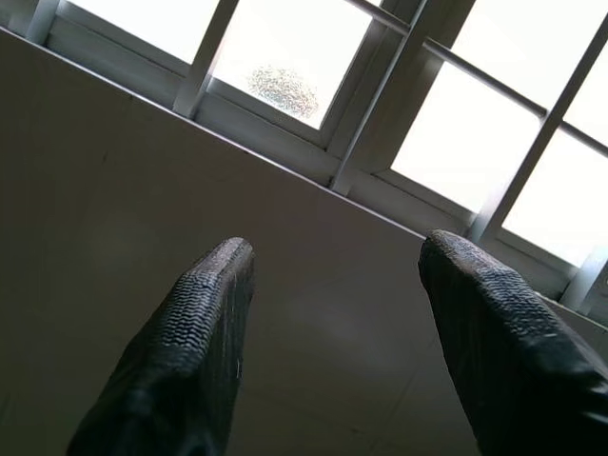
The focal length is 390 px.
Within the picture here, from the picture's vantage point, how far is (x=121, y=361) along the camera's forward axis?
0.061 meters

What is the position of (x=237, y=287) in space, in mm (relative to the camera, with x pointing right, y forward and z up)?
(-15, 85, -13)

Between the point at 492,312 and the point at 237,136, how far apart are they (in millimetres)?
425

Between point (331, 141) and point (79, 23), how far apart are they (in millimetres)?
307

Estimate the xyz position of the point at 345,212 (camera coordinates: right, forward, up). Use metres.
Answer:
(0.042, 0.395, 0.016)

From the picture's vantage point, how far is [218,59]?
429 mm

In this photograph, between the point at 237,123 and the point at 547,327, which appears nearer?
the point at 547,327

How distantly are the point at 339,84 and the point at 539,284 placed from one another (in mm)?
388

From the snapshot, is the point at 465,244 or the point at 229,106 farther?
the point at 229,106

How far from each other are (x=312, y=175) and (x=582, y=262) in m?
0.406

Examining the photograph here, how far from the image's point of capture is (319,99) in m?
0.476

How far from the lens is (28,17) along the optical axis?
0.390m

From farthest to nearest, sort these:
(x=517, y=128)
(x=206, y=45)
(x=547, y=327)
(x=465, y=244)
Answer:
(x=517, y=128) > (x=206, y=45) > (x=465, y=244) > (x=547, y=327)

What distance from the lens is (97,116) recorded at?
1.158 ft

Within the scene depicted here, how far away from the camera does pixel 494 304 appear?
0.067 m

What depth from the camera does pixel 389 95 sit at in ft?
1.436

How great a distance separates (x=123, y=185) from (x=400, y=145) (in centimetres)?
32.1

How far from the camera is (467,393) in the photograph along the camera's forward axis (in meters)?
0.077

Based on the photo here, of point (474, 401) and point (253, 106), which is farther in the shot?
point (253, 106)

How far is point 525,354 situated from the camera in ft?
0.192

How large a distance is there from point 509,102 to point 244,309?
1.682 feet

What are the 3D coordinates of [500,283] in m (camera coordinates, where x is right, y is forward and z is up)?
(0.036, 0.071, -0.010)

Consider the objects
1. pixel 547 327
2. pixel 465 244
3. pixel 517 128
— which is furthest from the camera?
pixel 517 128
